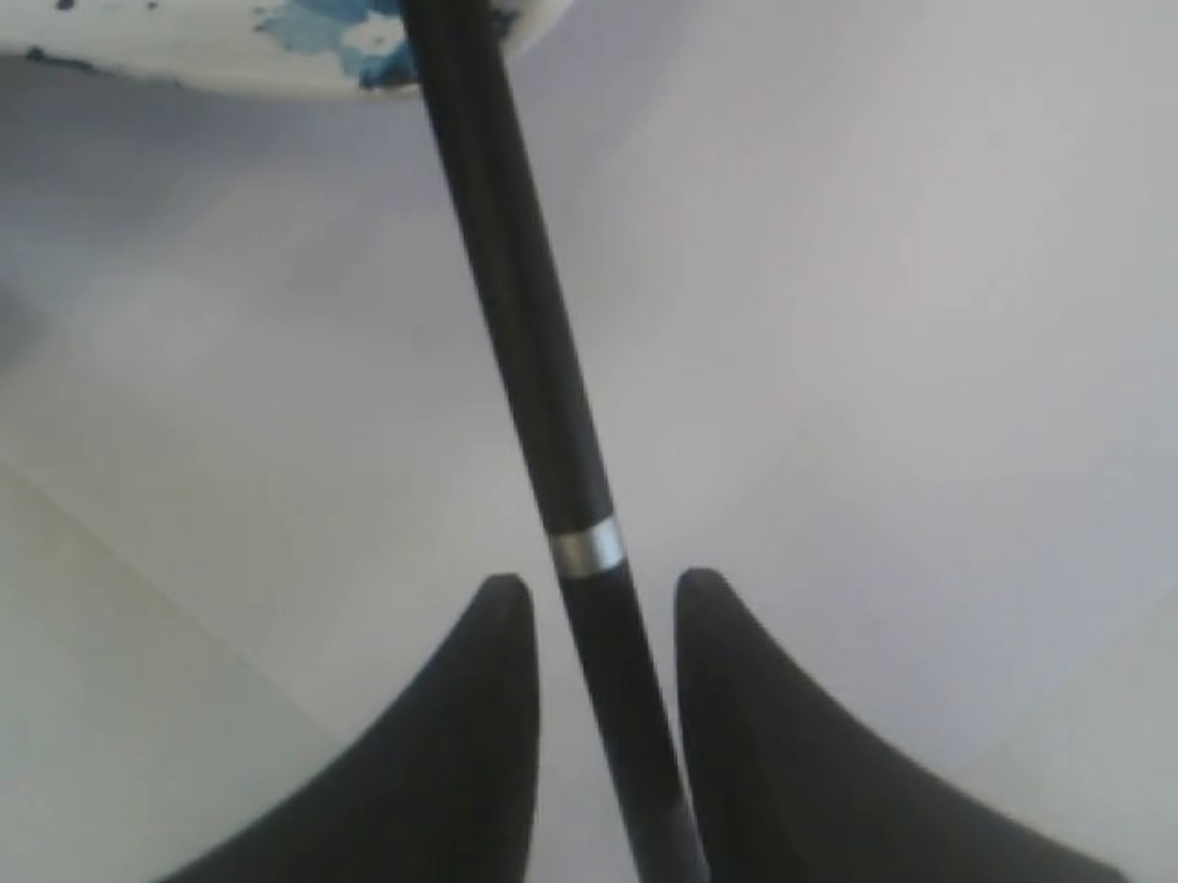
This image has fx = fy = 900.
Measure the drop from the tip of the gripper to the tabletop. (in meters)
0.045
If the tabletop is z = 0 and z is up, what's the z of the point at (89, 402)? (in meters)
0.000
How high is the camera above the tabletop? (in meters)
0.156
